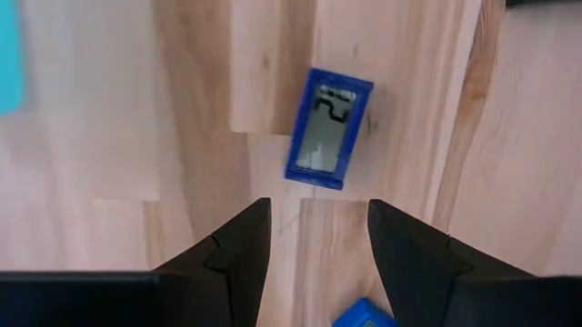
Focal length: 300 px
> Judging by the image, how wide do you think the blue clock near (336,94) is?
3.4 cm
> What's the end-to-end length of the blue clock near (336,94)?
6.2 cm
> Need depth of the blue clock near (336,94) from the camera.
15.6 cm
